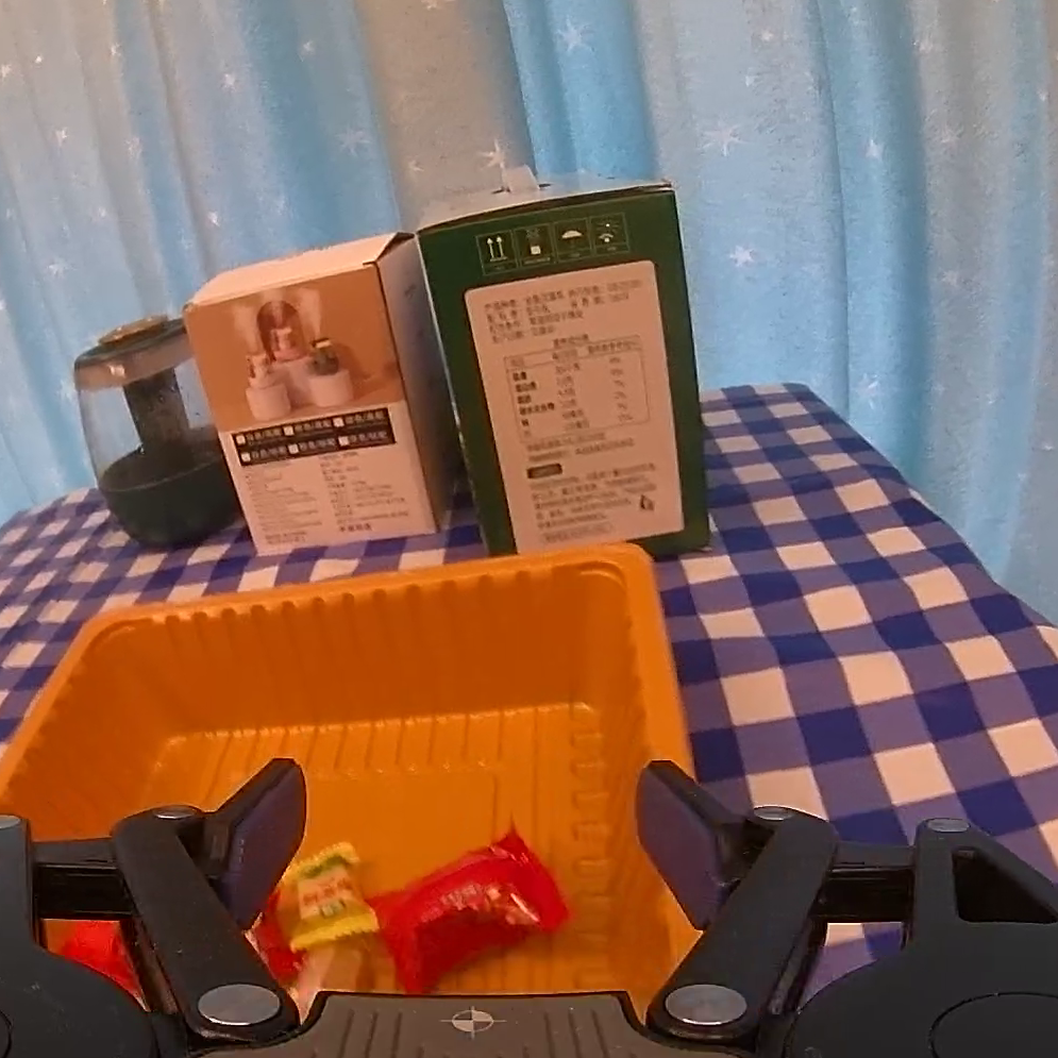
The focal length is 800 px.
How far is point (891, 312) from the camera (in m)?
0.64
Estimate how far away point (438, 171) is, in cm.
58.8
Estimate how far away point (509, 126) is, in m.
0.57
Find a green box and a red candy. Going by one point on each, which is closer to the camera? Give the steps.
Green box: at (558, 283), depth ≈ 36.4 cm
Red candy: at (493, 897), depth ≈ 24.7 cm
Depths: 24.7 < 36.4
Closer to the camera: red candy
